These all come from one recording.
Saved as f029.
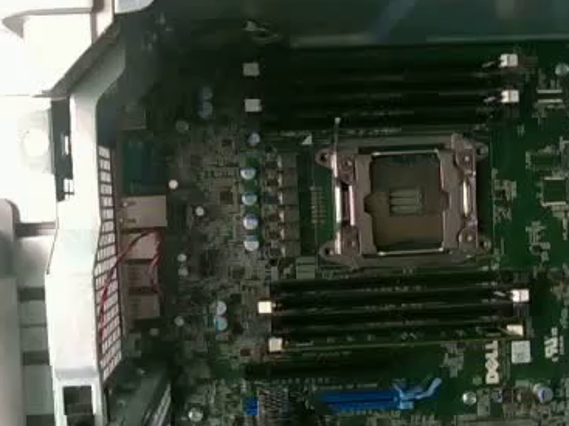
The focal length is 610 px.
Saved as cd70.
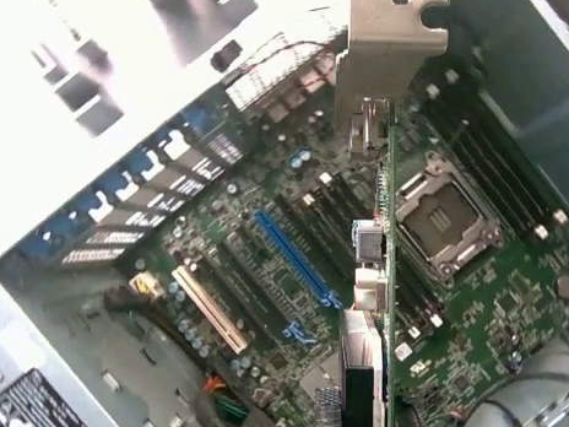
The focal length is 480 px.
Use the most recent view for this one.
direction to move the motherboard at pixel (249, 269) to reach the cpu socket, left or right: right
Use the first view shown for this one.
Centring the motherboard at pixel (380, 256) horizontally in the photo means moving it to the left.
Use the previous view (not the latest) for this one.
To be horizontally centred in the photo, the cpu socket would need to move left.
